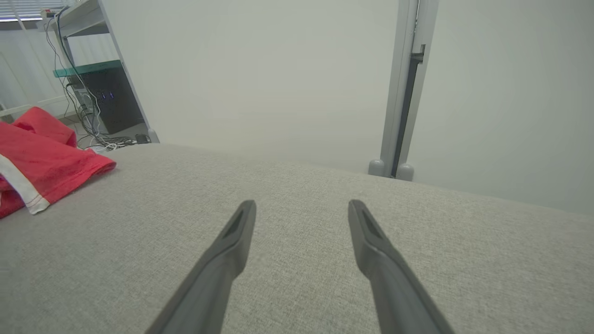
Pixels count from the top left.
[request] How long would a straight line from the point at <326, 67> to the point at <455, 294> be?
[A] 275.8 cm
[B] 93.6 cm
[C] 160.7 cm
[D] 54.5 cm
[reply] D
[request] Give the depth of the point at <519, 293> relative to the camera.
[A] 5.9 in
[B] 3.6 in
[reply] A
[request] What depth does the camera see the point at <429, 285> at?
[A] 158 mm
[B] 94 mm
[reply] A
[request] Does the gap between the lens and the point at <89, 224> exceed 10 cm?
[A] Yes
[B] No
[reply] A
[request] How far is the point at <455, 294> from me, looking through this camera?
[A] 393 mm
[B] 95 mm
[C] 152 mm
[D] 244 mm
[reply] C
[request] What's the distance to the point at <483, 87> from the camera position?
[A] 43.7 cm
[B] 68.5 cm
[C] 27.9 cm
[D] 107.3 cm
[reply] A
